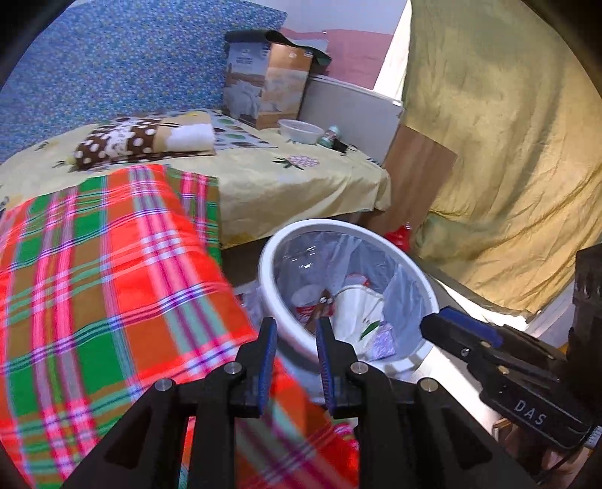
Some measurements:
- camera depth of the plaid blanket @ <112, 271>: 178 mm
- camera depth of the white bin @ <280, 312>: 212 mm
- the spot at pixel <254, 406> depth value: 64 mm
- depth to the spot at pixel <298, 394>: 163 mm
